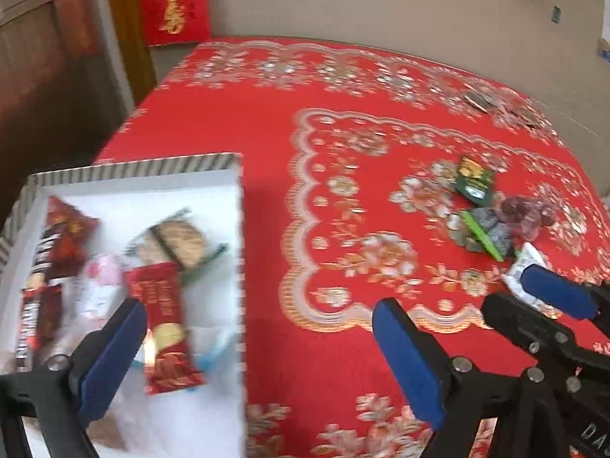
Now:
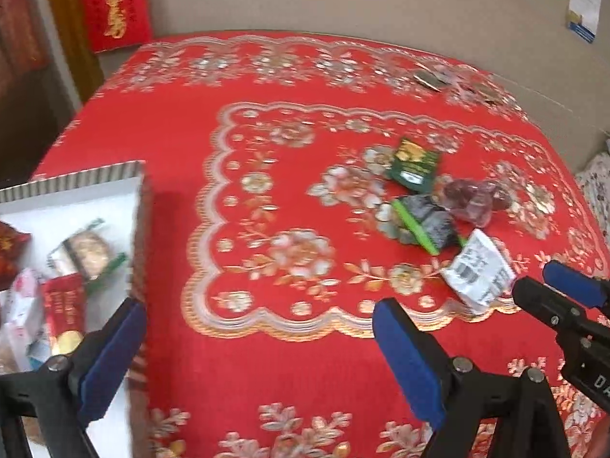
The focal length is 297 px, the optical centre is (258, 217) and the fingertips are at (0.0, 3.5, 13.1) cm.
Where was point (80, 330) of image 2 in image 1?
[179, 322]
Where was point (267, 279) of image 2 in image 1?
[361, 276]
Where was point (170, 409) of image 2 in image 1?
[269, 404]
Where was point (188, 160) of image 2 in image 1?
[271, 159]
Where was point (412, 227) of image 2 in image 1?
[480, 236]
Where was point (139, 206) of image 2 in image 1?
[242, 198]
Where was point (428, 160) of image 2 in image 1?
[486, 177]
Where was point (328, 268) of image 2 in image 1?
[412, 269]
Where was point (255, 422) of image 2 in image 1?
[353, 413]
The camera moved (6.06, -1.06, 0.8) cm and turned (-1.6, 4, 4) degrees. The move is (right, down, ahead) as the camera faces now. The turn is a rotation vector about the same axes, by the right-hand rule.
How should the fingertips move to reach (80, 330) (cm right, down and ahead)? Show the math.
Match in image 1: (179, 322)
Lens distortion: too large to triangulate
Estimated depth ≈ 15.8 cm
Right of the camera ≈ -11.6 cm
Down from the camera ≈ 7.4 cm
Offset = (right, down, depth) - fingertips = (-11.6, 7.4, 15.8) - (0.0, 3.5, 13.1) = (-11.6, 3.9, 2.7) cm
Between the fingers? no
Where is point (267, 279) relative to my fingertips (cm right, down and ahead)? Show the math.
Match in image 1: (361, 276)
Lens distortion: too large to triangulate
Estimated depth ≈ 21.6 cm
Right of the camera = (x - centre x) · depth / focal length = (267 - 258) · 21.6 / 297 = 0.7 cm
Down from the camera = (y - centre y) · depth / focal length = (279 - 217) · 21.6 / 297 = 4.5 cm
Offset = (right, down, depth) - fingertips = (0.7, 4.5, 21.6) - (0.0, 3.5, 13.1) = (0.7, 1.0, 8.5) cm
Between the fingers? no
